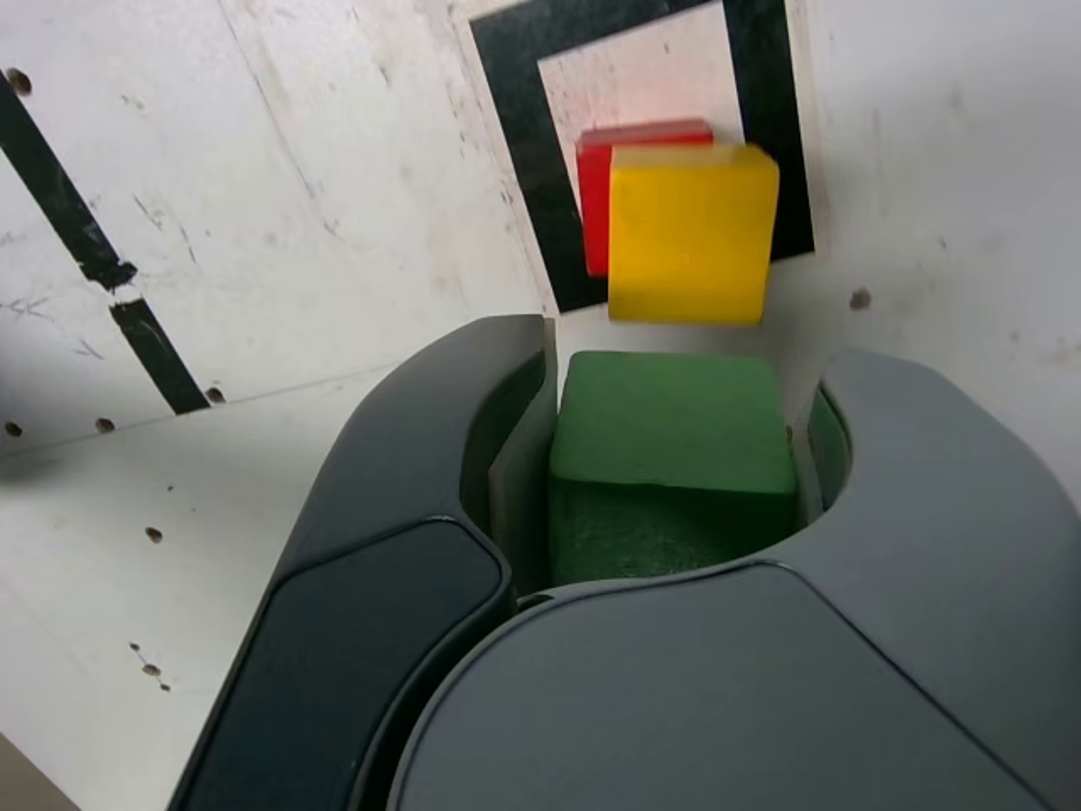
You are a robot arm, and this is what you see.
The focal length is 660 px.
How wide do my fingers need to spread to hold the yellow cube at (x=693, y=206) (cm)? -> 4.0
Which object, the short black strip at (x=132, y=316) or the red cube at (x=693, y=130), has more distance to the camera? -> short black strip
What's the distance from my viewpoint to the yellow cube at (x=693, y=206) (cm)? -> 16.5
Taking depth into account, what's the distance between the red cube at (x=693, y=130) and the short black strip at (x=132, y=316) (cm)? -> 24.5
